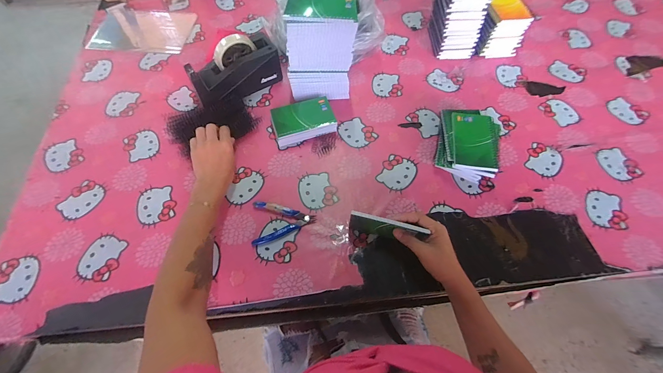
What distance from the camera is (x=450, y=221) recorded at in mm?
564

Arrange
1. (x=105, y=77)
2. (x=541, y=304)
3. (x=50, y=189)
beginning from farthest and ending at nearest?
1. (x=541, y=304)
2. (x=105, y=77)
3. (x=50, y=189)

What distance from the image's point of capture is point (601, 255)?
54.2cm

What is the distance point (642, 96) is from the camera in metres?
0.736

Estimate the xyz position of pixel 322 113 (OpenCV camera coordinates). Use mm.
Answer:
(-20, -161, 634)

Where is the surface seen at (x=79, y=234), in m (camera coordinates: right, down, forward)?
(-0.482, 0.092, 0.551)

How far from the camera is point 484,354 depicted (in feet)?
1.451

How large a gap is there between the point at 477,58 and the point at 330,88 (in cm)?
42.2

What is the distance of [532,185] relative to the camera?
0.609 metres

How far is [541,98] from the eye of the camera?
716 mm

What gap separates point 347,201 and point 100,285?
46.2cm

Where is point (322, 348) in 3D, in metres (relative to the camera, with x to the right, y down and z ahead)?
(-0.018, 0.333, 0.591)

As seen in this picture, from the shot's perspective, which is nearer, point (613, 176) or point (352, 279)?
point (352, 279)

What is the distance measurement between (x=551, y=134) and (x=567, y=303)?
4.064ft

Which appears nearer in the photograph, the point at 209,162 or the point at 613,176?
the point at 209,162

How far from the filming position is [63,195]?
58.4 centimetres

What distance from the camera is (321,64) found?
612mm

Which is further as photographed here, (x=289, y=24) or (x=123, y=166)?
(x=123, y=166)

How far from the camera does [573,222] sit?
56.2 centimetres

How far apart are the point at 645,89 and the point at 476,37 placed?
0.468 m

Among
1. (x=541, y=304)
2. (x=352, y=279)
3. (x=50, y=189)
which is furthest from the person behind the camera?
(x=541, y=304)

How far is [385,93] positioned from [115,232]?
65.2 cm

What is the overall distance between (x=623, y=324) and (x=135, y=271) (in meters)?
2.110
